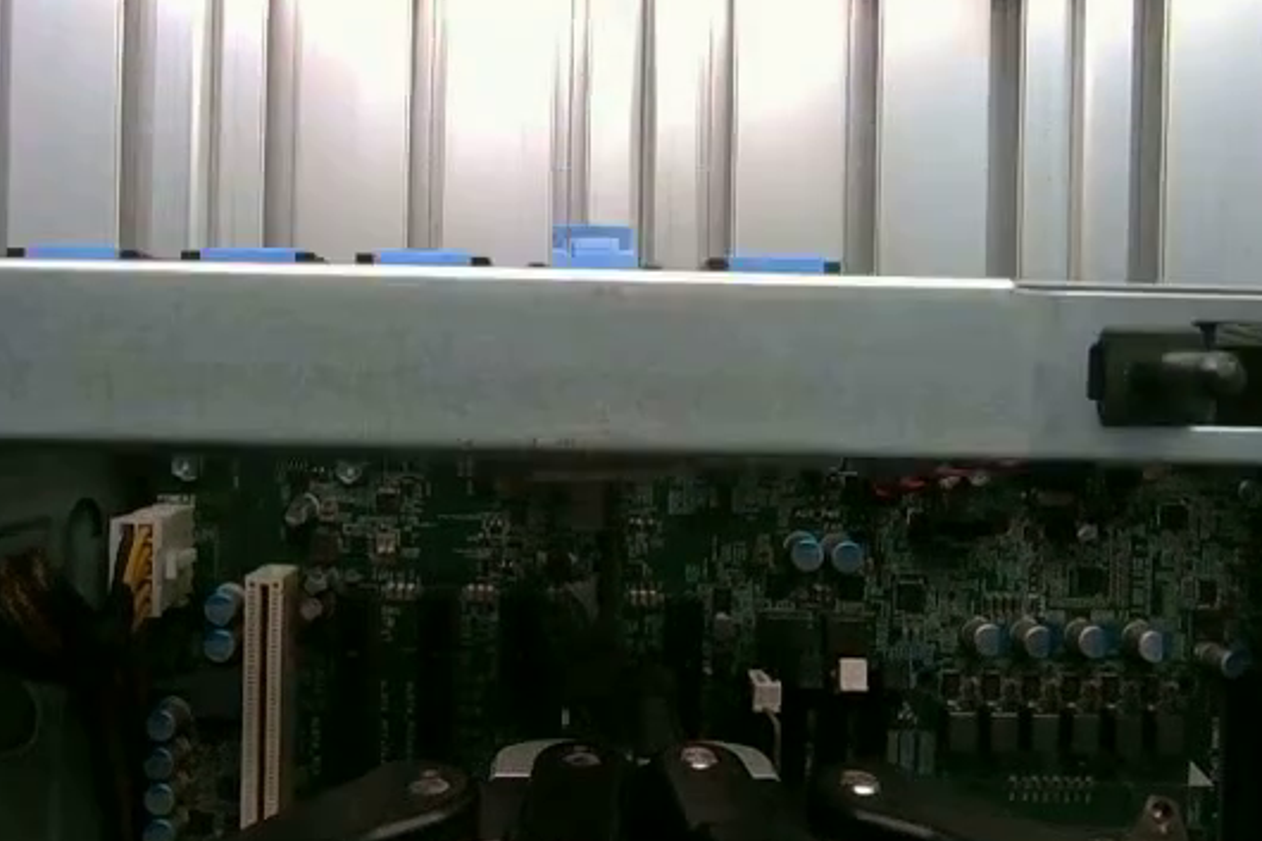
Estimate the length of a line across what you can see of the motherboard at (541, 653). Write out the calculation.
Real span ~ 27.4 cm
Opposite edges: (151, 653), (1244, 653)
Span in pixels = 1244 - 151 = 1093 px
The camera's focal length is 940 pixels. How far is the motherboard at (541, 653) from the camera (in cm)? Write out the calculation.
Depth = focal length * real span / span in pixels = 940 * 27.4 / 1093 = 23.6 cm
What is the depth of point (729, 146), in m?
0.255
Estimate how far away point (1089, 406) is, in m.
0.088
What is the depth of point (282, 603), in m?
0.223
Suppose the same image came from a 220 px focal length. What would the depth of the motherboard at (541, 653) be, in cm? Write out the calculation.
Depth = focal length * real span / span in pixels = 220 * 27.4 / 1093 = 5.5 cm
